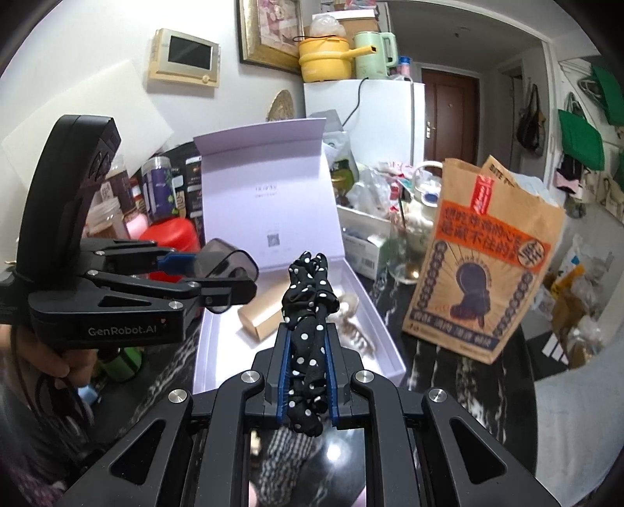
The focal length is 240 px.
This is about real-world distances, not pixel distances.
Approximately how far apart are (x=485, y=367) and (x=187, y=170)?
58.4 centimetres

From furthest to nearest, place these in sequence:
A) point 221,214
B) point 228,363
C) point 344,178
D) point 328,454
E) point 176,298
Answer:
point 344,178, point 221,214, point 228,363, point 328,454, point 176,298

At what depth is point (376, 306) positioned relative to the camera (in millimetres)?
373

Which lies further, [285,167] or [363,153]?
[363,153]

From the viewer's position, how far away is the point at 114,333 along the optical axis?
0.074 m

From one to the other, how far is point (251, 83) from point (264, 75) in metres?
0.097

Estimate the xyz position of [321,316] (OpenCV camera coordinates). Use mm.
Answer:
(7, 24, 111)

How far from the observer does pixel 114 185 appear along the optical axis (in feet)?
0.914

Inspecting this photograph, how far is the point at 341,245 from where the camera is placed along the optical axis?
1.281 ft

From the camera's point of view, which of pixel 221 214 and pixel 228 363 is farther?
pixel 221 214

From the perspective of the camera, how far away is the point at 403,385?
25.3 centimetres

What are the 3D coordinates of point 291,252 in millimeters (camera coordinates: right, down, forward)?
(-25, -21, 380)

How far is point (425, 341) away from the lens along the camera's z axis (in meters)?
0.304

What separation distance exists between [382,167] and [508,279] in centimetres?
69.0

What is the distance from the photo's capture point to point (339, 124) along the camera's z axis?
0.510 metres

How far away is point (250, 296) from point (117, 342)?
0.309 ft

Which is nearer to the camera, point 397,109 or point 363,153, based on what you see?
point 397,109

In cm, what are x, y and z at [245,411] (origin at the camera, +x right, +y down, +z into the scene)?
(-1.9, 4.5, 6.3)

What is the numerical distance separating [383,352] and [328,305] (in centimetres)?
18.6

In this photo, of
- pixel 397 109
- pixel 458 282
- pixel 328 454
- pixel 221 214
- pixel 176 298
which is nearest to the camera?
pixel 176 298

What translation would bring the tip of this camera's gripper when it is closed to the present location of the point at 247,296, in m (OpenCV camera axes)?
(-0.041, -0.016, 0.027)

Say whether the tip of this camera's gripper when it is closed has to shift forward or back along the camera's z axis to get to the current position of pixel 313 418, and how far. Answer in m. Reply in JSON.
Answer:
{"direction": "back", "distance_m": 0.042}

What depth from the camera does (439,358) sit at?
277 millimetres

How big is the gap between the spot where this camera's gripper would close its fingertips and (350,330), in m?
0.184

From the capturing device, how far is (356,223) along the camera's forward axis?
0.431m

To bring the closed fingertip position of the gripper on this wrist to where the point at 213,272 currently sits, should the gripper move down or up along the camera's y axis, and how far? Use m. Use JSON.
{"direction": "up", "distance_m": 0.033}

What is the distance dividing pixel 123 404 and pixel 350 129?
1.084 metres
